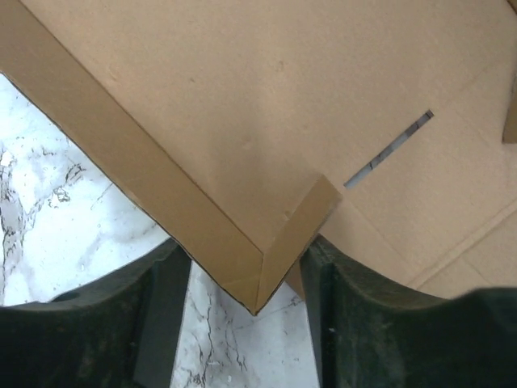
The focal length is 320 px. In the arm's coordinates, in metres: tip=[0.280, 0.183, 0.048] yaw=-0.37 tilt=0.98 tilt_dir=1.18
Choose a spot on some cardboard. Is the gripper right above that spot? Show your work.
Cardboard: at (214, 108)
Spot straight below the gripper: (245, 233)
Offset right in the picture: about -0.017 m
Offset up in the picture: about 0.068 m
Picture right, in the arm's axes = (cos(yaw), sin(yaw)) = (cos(-0.37), sin(-0.37)) = (0.932, -0.362)
Picture up, in the arm's axes = (-sin(yaw), cos(yaw)) = (0.362, 0.932)
Move = offset right * picture right + offset up * picture up = -0.017 * (0.932, -0.362) + 0.068 * (0.362, 0.932) = (0.009, 0.070) m
New position = tip + move = (0.280, 0.183) + (0.009, 0.070) = (0.289, 0.253) m
Distance to move = sqrt(0.009^2 + 0.070^2) = 0.071 m
Lined up (within 0.02 m)? 0.071 >= 0.02, so no
